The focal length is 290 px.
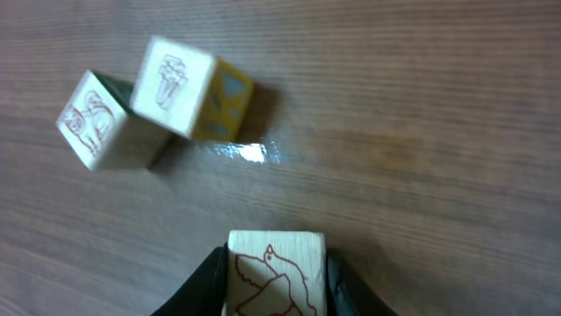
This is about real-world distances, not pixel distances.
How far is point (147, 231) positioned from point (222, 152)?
5.8 centimetres

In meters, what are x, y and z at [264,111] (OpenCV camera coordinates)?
(-0.006, -0.020, 0.122)

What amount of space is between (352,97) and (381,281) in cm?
6.9

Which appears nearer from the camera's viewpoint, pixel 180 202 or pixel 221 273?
pixel 221 273

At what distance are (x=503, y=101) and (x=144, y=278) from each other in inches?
6.68

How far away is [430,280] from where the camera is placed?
9.8 centimetres

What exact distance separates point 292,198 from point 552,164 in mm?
85

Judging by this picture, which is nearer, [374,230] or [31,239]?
[374,230]

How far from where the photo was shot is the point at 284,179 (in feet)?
0.39

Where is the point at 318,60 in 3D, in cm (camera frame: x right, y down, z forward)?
(1.6, -3.9, 11.4)

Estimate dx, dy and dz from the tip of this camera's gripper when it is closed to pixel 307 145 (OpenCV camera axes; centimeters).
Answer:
(1.2, -4.0, 2.0)

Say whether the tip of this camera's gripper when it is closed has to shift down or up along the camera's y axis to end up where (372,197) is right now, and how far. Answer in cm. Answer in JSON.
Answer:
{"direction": "up", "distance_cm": 2.0}

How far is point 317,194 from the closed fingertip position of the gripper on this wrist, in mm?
31

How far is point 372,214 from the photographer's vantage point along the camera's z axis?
10.5 centimetres

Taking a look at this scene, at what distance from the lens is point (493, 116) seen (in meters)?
0.09

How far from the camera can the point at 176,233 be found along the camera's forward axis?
0.14 m

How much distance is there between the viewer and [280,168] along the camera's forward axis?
11.8 centimetres

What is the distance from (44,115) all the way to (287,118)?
15.8cm

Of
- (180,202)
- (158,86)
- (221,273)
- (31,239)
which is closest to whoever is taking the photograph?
(221,273)

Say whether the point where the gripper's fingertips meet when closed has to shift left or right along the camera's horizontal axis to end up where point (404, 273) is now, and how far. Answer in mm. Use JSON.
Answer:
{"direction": "right", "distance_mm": 45}

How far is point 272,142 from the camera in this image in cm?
12.0

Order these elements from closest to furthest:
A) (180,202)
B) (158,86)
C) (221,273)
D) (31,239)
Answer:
(221,273) → (158,86) → (180,202) → (31,239)

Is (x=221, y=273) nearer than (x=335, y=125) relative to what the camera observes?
Yes

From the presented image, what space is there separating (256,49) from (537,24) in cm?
9.8

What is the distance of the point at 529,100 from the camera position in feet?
0.29

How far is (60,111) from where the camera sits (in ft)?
0.55

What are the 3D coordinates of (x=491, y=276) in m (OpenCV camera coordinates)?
(0.070, 0.039, 0.092)
